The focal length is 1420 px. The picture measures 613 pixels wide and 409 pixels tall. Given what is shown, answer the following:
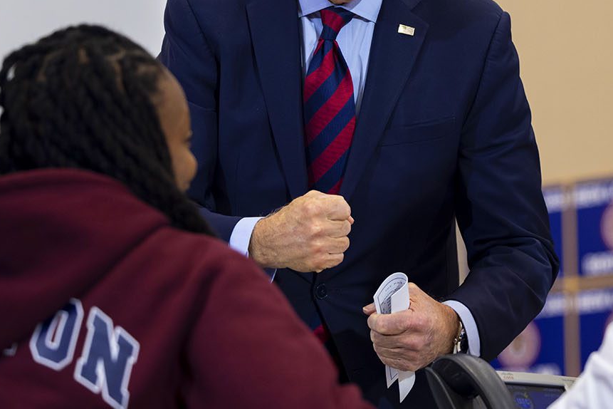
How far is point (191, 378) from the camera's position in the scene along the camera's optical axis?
1.35 m

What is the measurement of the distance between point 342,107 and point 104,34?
760mm

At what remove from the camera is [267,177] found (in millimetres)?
2212

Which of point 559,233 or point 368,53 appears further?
point 559,233

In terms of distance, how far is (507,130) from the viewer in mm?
2281

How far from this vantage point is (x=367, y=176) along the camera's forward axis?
2199 millimetres

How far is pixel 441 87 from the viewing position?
2.24 metres

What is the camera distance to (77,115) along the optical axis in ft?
4.75

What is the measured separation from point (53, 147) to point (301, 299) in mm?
819

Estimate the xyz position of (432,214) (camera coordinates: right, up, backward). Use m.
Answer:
(0.20, -0.02, -2.24)

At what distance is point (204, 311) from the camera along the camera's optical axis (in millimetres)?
1321

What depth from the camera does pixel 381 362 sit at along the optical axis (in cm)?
216

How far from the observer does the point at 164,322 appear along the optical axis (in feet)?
4.32

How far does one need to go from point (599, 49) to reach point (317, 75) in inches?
204

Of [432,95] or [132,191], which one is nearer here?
[132,191]

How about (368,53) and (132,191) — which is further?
(368,53)

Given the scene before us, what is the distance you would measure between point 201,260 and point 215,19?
3.35 ft

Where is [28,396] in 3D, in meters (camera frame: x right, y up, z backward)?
(-0.26, -0.18, -1.32)

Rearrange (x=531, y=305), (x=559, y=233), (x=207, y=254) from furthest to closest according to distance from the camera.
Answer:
(x=559, y=233) → (x=531, y=305) → (x=207, y=254)

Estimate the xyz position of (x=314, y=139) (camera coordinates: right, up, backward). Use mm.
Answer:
(12, 103, -2242)

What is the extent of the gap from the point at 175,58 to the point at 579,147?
5.20 meters

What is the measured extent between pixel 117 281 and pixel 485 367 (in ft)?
1.80

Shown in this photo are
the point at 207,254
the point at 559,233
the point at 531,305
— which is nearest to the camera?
the point at 207,254
